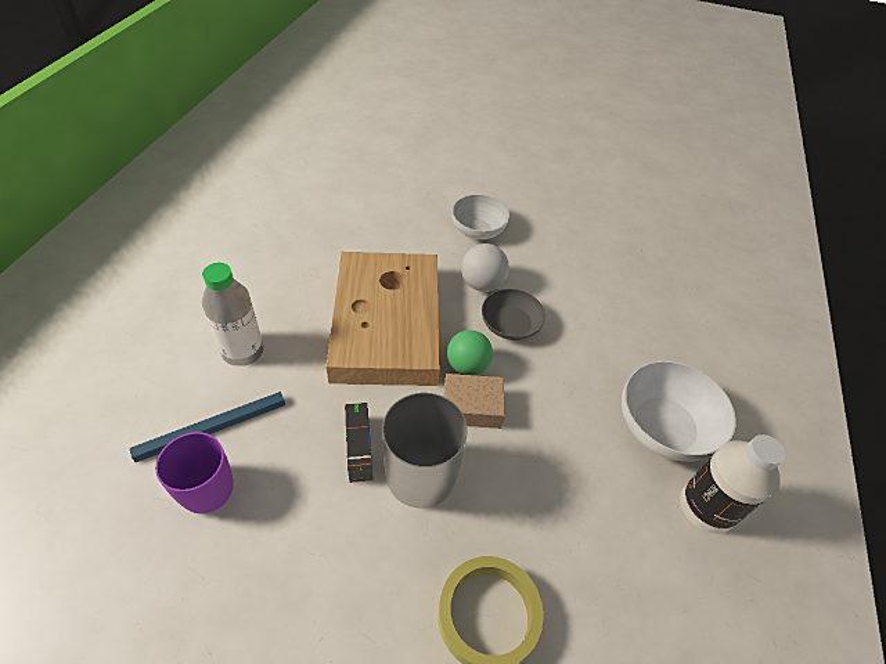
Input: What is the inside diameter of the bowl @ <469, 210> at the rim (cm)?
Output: Approx. 8 cm
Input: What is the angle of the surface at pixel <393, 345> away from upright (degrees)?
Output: Approx. 90 deg
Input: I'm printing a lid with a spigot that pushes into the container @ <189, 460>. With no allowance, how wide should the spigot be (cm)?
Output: Approx. 6 cm
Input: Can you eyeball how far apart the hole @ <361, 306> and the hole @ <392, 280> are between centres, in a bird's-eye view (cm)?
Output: Approx. 6 cm
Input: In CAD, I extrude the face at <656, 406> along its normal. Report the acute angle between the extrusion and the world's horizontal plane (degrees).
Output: Approx. 90 deg
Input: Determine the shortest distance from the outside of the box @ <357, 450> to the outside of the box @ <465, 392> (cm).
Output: Approx. 9 cm
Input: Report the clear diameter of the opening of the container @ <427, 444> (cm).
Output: Approx. 8 cm
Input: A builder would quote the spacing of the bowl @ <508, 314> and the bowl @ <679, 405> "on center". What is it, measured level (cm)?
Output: Approx. 23 cm
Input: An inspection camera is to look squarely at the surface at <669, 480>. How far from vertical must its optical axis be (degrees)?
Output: Approx. 0 deg
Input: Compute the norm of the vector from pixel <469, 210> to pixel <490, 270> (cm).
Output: Approx. 18 cm
